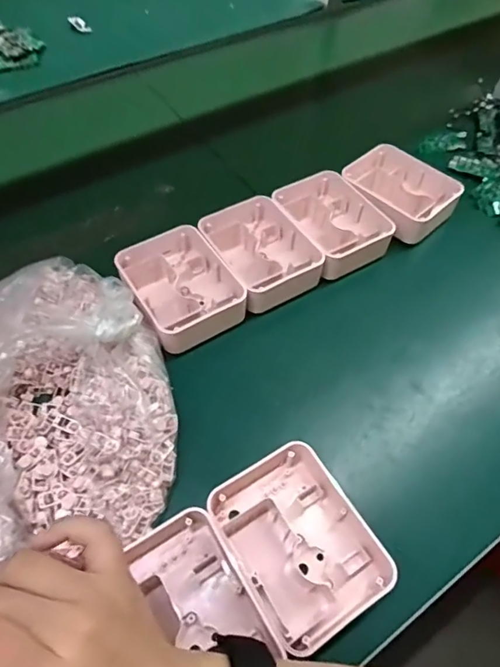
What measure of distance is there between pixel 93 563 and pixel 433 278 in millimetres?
517

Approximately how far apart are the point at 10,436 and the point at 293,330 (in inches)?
12.06

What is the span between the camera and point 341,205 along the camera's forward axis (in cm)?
57.4

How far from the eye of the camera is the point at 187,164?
0.68 m

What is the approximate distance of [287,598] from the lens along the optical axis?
1.165 ft

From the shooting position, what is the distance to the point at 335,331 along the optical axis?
56.6 centimetres

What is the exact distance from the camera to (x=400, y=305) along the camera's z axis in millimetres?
590

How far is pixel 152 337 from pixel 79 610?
0.903 ft

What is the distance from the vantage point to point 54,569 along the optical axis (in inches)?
8.09

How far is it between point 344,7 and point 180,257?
72.1cm

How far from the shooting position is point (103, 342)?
1.344 feet

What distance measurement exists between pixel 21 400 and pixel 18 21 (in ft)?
2.52

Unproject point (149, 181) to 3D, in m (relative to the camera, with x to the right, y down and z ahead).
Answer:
(-0.140, -0.212, 0.640)

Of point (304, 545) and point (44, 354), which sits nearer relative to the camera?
point (304, 545)

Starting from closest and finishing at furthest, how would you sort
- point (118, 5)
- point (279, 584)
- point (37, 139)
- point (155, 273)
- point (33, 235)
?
point (279, 584) < point (155, 273) < point (33, 235) < point (37, 139) < point (118, 5)

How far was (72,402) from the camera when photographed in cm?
42.6

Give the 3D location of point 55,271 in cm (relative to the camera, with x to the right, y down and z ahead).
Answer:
(-19.9, -6.3, 46.8)

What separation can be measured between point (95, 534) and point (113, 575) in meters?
0.02

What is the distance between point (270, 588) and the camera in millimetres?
358

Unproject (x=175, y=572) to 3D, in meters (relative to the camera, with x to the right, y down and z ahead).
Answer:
(-0.058, 0.187, 0.359)

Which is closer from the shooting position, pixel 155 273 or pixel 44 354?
pixel 44 354

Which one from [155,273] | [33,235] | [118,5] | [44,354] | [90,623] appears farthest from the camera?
[118,5]

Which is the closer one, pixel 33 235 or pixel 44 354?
pixel 44 354
